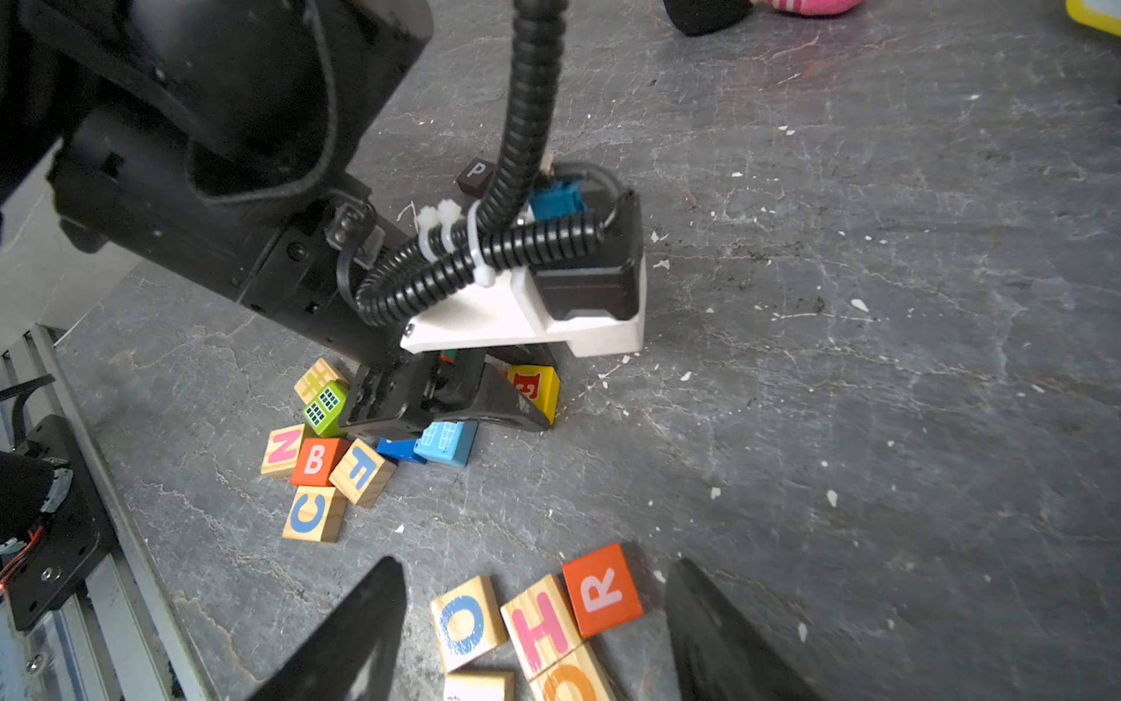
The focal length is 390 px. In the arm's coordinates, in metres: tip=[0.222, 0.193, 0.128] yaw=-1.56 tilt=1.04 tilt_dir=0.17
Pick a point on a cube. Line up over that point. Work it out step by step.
Cube: pixel (597, 575)
Where the gripper would land: (602, 593)
Offset right in the picture ~ -0.001 m
Offset up in the picture ~ 0.007 m
Picture right, in the arm's axes = (cos(yaw), sin(yaw)) = (cos(-1.56), sin(-1.56)) = (0.011, -1.000)
Picture up, in the arm's axes = (-sin(yaw), cos(yaw)) = (1.000, 0.011)
Move = offset right * picture right + offset up * picture up = -0.001 * (0.011, -1.000) + 0.007 * (1.000, 0.011) = (0.007, 0.001) m
New position = tip + move = (0.222, 0.193) + (0.007, 0.001) = (0.229, 0.194) m
Length of the move = sqrt(0.007**2 + 0.001**2) = 0.007 m
Lined up already (within 0.02 m)? 0.007 < 0.02, so yes
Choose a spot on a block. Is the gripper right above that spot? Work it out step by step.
Block: pixel (465, 611)
Where the gripper would land: (602, 593)
Offset right in the picture ~ -0.068 m
Offset up in the picture ~ -0.007 m
Picture right, in the arm's axes = (cos(yaw), sin(yaw)) = (cos(-1.56), sin(-1.56)) = (0.011, -1.000)
Picture up, in the arm's axes = (-sin(yaw), cos(yaw)) = (1.000, 0.011)
Move = offset right * picture right + offset up * picture up = -0.068 * (0.011, -1.000) + (-0.007) * (1.000, 0.011) = (-0.008, 0.068) m
New position = tip + move = (0.222, 0.193) + (-0.008, 0.068) = (0.214, 0.261) m
Length of the move = sqrt((-0.008)**2 + 0.068**2) = 0.068 m
Lined up (within 0.02 m)? 0.068 >= 0.02, so no
